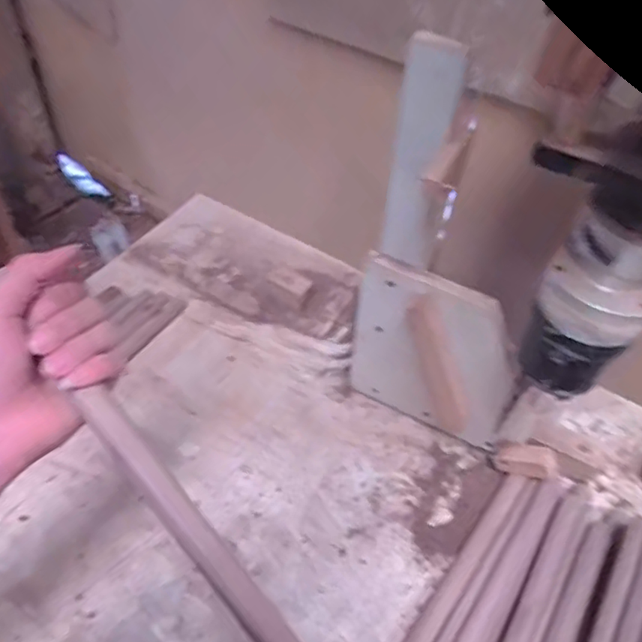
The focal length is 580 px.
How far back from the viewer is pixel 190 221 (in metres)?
0.870

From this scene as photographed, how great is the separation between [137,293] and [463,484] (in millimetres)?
463

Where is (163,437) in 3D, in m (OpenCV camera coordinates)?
(-0.175, 0.129, 0.645)

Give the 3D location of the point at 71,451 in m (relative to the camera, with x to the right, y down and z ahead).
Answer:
(-0.270, 0.142, 0.632)

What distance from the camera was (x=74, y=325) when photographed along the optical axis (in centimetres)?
34.7

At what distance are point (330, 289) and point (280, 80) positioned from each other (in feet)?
4.218

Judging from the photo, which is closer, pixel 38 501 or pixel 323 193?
pixel 38 501

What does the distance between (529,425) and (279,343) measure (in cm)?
31.2

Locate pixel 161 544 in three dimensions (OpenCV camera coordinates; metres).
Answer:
(-0.158, 0.221, 0.578)

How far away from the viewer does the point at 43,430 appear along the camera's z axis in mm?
325

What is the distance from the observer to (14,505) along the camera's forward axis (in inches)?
23.51

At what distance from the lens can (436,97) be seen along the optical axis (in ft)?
1.360

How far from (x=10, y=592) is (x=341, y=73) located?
1626 mm

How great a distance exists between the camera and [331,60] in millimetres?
1749

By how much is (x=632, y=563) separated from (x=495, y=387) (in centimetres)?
18.6

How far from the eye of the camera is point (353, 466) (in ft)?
2.079

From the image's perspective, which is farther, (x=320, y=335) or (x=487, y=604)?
(x=320, y=335)

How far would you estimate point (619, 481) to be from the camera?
25.02 inches

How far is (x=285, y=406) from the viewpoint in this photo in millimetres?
684

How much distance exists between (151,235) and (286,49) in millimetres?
1124

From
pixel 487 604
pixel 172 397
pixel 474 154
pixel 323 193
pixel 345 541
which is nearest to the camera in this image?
pixel 487 604

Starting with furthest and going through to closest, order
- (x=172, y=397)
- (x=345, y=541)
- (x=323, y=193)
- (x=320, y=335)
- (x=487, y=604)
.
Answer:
(x=323, y=193), (x=320, y=335), (x=172, y=397), (x=345, y=541), (x=487, y=604)

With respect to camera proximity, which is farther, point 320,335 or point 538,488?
point 320,335
